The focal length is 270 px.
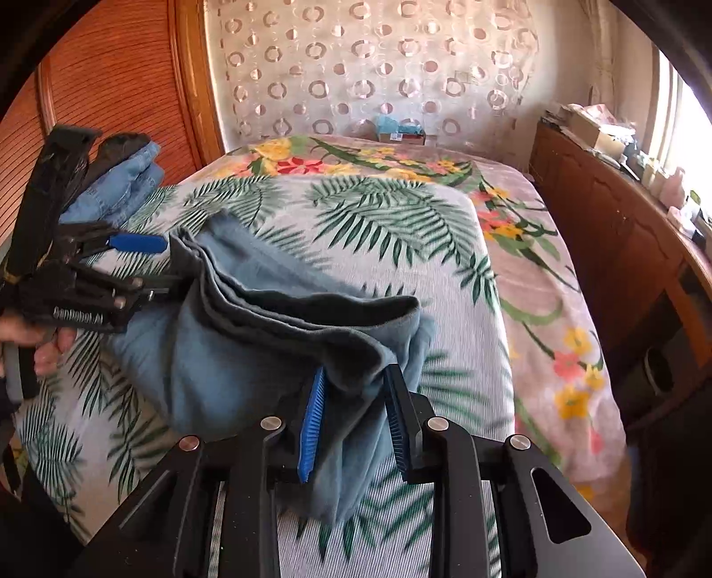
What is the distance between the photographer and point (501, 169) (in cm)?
103.7

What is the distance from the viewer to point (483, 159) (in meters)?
1.109

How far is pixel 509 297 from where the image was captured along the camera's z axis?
547 mm

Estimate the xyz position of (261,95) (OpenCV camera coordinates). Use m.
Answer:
(-0.698, -1.570, 1.552)

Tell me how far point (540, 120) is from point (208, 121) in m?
2.492

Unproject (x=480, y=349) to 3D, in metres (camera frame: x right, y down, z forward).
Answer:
(0.082, 0.030, 0.164)

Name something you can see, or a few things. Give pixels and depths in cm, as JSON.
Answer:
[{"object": "grey-blue pants", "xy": [276, 338], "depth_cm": 13.8}, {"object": "bed", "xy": [400, 213], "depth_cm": 27.5}]

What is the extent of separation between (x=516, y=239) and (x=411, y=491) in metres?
0.772

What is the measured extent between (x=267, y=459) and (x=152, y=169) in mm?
536

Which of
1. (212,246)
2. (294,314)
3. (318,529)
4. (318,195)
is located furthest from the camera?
(318,195)

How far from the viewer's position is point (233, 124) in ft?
5.725

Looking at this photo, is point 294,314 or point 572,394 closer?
point 294,314

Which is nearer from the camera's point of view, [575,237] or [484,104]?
[575,237]

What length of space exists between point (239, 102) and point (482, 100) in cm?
178.7

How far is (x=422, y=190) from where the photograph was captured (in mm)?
311

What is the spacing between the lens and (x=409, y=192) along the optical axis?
30.6 centimetres

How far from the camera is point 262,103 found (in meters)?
1.602

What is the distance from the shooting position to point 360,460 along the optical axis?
11.4 centimetres
